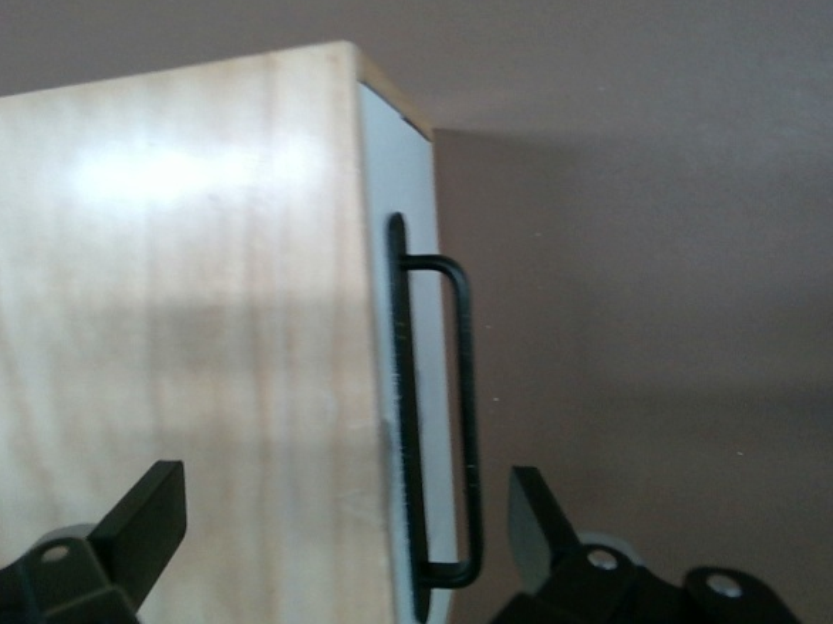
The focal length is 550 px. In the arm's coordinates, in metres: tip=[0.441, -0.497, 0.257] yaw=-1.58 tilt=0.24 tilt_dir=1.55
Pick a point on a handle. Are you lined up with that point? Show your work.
Handle: pixel (430, 574)
Going straight down, the gripper lands at: (395, 425)
Offset right in the picture ~ 0.009 m
Offset up in the picture ~ -0.079 m
Picture right, in the arm's axes = (cos(yaw), sin(yaw)) = (cos(-1.58), sin(-1.58)) = (-0.009, -1.000)
Picture up, in the arm's axes = (-sin(yaw), cos(yaw)) = (1.000, -0.009)
Move = offset right * picture right + offset up * picture up = 0.009 * (-0.009, -1.000) + (-0.079) * (1.000, -0.009) = (-0.079, -0.008) m
New position = tip + move = (0.441, -0.497) + (-0.079, -0.008) = (0.362, -0.505) m
Length of the move = sqrt((-0.079)**2 + (-0.008)**2) = 0.079 m
Lined up (within 0.02 m)? 0.079 >= 0.02, so no
